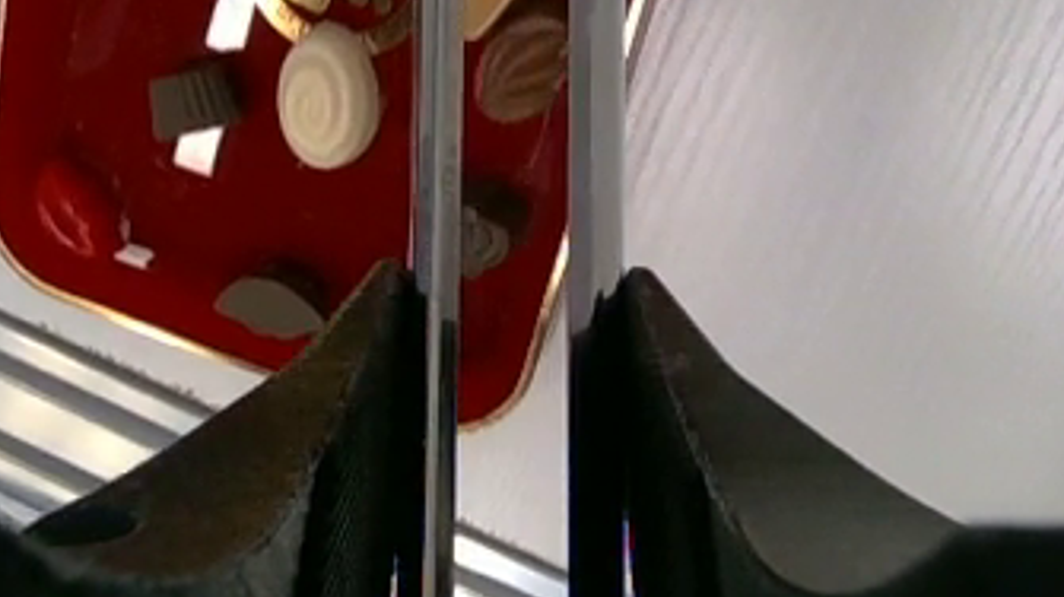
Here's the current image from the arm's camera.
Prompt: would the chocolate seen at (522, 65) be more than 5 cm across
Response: no

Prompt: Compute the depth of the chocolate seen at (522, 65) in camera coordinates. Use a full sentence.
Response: From where the picture was taken, the chocolate seen at (522, 65) is about 30.7 cm away.

